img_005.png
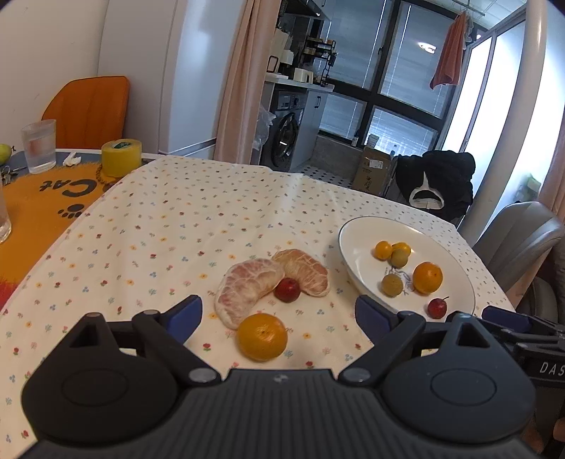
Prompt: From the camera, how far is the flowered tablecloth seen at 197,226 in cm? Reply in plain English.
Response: Maybe 33.2 centimeters.

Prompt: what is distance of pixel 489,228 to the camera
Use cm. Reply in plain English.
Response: Maybe 101.8 centimeters.

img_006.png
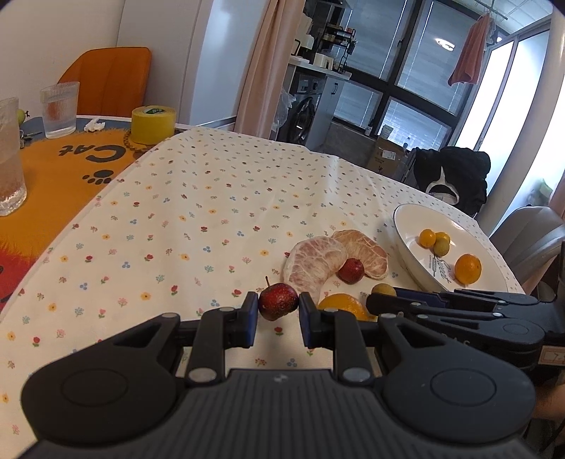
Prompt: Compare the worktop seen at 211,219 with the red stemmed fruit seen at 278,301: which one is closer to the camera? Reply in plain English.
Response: It looks like the red stemmed fruit is nearer.

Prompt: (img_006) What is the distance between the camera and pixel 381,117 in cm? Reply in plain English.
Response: 243.9 centimeters from the camera.

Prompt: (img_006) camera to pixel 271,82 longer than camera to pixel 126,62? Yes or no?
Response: Yes

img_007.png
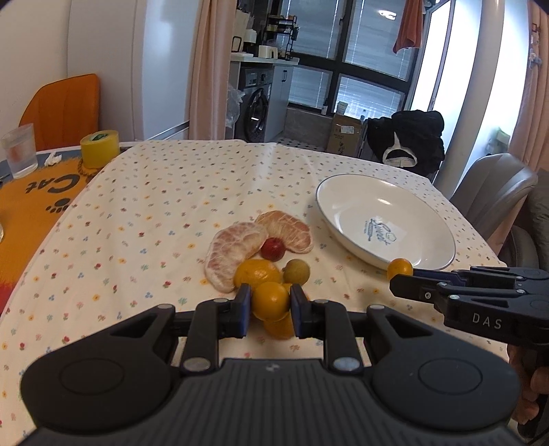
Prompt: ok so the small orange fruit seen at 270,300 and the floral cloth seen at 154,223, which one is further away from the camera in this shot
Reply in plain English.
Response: The floral cloth is farther.

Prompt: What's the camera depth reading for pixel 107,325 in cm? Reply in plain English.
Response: About 17.6 centimeters.

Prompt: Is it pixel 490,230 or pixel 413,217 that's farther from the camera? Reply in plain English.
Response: Pixel 490,230, by depth.

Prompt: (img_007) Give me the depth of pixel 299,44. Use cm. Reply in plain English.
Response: The depth is 226.6 centimeters.

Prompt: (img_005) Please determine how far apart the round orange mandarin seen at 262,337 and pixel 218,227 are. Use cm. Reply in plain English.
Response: Close to 18.8 centimeters.

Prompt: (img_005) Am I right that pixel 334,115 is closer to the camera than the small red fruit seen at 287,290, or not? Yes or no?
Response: No

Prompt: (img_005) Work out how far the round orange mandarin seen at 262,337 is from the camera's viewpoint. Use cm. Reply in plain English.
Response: Roughly 18.9 centimeters.

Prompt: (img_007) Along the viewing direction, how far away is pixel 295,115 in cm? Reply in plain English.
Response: Maybe 264.7 centimeters.

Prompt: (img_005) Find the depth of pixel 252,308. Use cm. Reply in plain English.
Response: The depth is 24.7 centimeters.

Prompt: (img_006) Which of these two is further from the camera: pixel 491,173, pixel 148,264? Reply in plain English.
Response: Pixel 491,173 lies farther out.

